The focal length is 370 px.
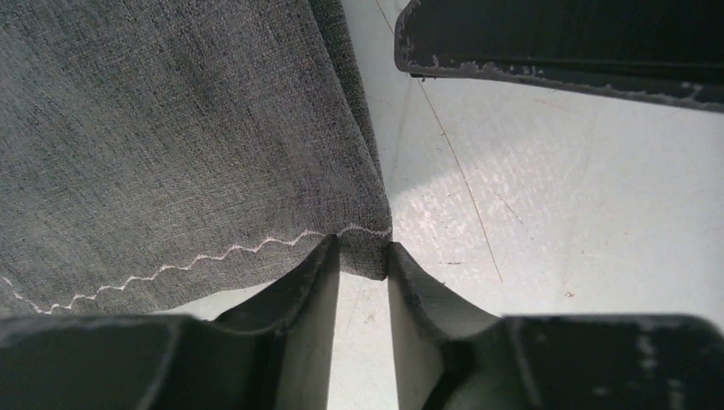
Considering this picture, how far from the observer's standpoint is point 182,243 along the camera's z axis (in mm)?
183

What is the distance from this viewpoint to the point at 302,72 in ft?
0.446

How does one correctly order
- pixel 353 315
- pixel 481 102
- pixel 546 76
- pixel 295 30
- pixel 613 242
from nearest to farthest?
pixel 546 76 < pixel 295 30 < pixel 481 102 < pixel 613 242 < pixel 353 315

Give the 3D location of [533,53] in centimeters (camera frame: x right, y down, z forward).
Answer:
(3.3, -2.9, 7.0)

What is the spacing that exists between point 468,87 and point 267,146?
0.086 m

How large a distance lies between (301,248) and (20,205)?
14.5 cm

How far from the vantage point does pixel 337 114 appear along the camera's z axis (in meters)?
0.140

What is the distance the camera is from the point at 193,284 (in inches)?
7.62

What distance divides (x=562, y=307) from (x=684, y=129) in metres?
0.100

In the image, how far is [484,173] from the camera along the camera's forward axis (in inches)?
6.46

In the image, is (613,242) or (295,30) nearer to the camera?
(295,30)

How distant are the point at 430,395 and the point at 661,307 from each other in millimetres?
193

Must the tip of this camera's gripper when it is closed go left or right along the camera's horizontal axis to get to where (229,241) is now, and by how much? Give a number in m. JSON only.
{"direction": "left", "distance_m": 0.064}

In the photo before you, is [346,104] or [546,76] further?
[346,104]

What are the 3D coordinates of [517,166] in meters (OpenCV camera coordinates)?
(0.068, -0.018, 0.161)

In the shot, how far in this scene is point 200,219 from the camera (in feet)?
0.576

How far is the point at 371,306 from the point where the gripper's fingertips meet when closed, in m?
0.067

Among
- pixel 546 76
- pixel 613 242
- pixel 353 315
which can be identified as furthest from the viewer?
pixel 353 315

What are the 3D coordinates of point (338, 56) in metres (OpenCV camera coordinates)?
(-0.010, -0.058, 0.141)

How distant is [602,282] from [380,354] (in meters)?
0.127

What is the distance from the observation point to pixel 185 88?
0.484ft

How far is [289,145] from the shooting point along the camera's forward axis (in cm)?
15.2

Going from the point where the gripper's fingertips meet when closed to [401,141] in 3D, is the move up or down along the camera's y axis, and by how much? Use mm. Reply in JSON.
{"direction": "up", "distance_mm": 46}

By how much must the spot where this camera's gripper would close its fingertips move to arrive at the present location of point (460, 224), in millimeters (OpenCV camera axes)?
(48, -9, 27)

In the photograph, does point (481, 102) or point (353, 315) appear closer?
point (481, 102)

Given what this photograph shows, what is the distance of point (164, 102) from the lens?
0.150 meters

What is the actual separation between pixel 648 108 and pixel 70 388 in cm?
18.9
